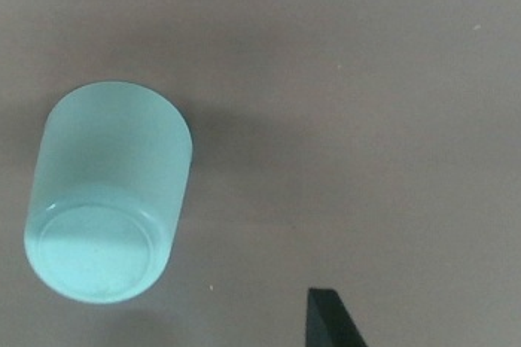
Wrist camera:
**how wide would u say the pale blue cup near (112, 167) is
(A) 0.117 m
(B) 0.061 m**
B

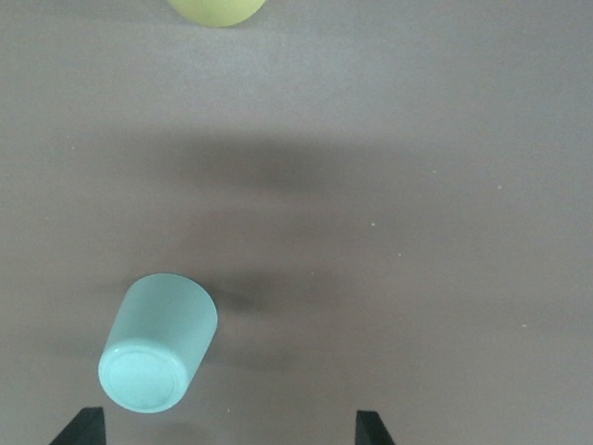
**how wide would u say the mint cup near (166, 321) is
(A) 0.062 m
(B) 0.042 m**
A

